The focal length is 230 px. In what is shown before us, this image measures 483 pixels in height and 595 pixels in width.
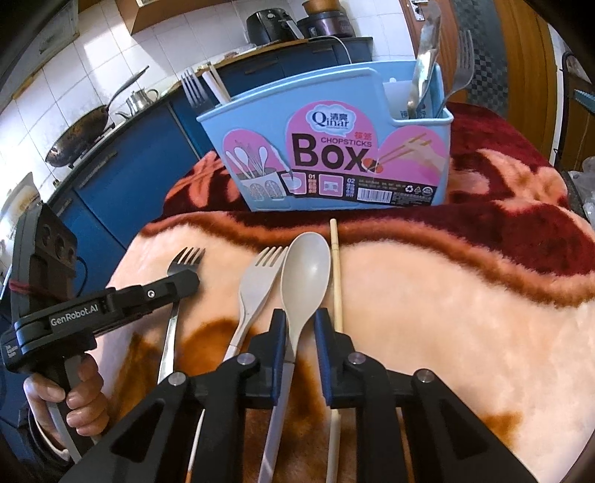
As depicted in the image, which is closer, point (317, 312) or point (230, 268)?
point (317, 312)

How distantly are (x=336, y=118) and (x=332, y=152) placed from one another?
25mm

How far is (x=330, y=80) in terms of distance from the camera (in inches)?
3.96

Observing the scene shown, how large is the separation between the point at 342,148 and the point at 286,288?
9.8cm

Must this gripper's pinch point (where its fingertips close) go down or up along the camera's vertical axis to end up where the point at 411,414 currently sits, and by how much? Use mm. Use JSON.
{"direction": "down", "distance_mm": 17}

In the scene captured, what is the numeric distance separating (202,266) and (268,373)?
0.451 feet

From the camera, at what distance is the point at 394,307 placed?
0.113 meters

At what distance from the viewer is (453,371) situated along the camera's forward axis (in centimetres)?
8.1

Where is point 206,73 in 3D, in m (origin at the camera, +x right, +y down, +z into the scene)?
(-0.087, -0.177, 0.152)

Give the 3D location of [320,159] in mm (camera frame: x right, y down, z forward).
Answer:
(16, -69, 149)

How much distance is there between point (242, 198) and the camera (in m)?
0.260

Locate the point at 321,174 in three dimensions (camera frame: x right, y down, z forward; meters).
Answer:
(0.017, -0.061, 0.159)

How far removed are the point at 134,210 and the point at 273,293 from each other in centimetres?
66.6

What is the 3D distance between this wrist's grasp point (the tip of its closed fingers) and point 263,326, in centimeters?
2.3

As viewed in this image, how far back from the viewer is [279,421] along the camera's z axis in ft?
0.282

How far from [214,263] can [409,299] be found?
0.493 feet

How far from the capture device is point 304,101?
116 millimetres

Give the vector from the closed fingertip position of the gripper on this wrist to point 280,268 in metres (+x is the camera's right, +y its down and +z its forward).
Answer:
(-0.013, -0.030, 0.018)

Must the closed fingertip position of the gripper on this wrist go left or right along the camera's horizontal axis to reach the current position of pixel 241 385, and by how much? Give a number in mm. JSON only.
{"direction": "left", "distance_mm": 20}

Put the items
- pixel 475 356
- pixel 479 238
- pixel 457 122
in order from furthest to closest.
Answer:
pixel 457 122 → pixel 479 238 → pixel 475 356

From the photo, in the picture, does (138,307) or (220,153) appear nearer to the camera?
(138,307)

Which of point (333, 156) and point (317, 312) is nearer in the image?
point (317, 312)

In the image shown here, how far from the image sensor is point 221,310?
5.92 inches

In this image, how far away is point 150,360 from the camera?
0.142 metres

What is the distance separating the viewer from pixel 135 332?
0.546 ft

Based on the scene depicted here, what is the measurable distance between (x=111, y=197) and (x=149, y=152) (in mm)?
178

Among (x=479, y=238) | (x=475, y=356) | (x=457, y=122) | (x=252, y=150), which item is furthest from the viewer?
(x=457, y=122)
